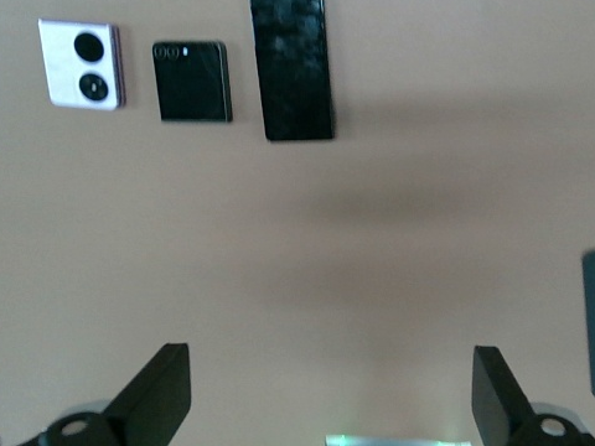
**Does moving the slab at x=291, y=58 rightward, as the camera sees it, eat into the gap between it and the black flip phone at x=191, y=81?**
no

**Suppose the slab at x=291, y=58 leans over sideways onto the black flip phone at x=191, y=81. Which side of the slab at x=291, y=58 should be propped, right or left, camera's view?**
left

